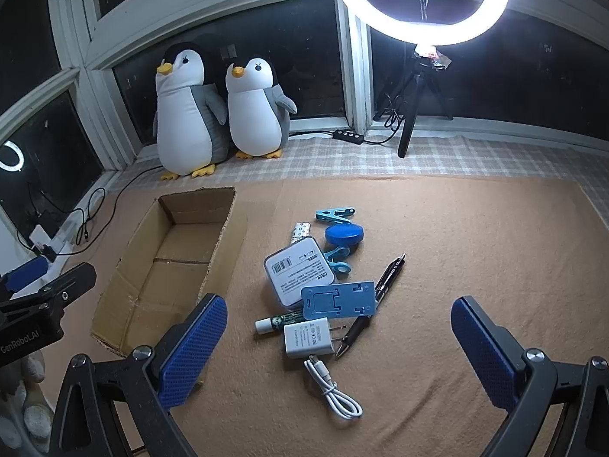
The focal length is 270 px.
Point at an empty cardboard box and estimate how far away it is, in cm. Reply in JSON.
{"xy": [227, 239], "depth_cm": 31.3}
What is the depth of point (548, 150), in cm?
48.7
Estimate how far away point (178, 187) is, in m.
0.499
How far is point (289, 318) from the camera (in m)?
0.271
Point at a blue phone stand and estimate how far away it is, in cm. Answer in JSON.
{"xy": [339, 300], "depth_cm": 27.0}
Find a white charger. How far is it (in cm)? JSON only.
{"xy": [309, 337], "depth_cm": 24.6}
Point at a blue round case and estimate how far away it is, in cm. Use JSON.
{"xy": [343, 235], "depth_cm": 33.0}
